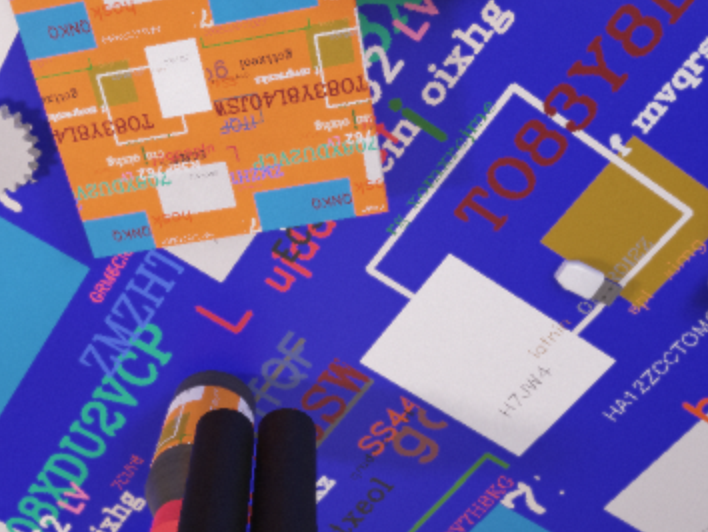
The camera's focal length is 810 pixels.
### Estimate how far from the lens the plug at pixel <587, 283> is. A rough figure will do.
About 0.41 metres

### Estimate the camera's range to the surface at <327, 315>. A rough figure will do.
About 0.43 metres

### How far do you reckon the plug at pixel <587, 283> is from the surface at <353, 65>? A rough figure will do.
About 0.17 metres

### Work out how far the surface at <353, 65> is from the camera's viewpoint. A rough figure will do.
About 0.34 metres

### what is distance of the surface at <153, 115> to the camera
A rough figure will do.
About 0.35 metres

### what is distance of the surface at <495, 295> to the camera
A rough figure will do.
About 0.42 metres

